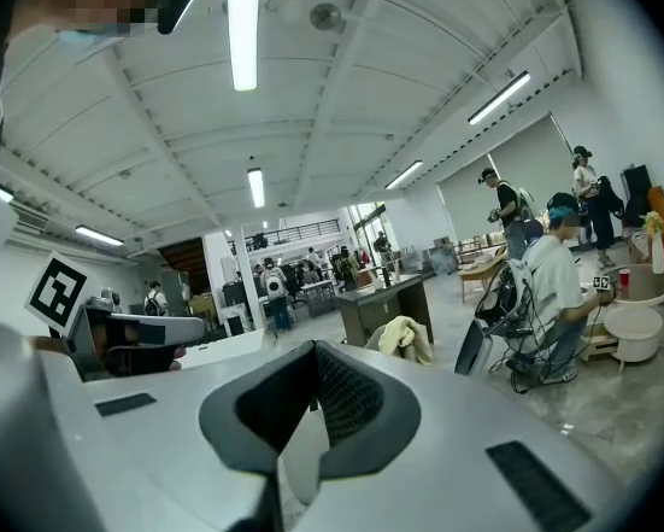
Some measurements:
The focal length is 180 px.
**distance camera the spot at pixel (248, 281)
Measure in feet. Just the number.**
12.9

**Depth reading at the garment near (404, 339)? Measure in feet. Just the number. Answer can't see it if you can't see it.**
1.7

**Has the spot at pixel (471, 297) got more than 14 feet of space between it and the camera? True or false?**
false

